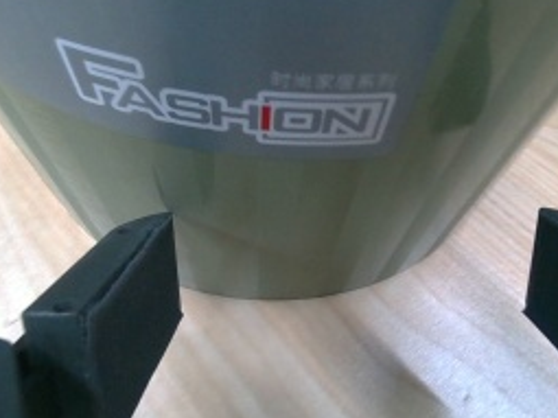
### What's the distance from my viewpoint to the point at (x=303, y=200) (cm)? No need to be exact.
9 cm

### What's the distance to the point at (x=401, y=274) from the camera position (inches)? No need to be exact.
6 in

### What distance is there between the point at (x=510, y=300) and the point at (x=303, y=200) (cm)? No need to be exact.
8 cm

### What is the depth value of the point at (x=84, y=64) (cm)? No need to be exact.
7 cm

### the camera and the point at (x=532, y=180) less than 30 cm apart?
yes

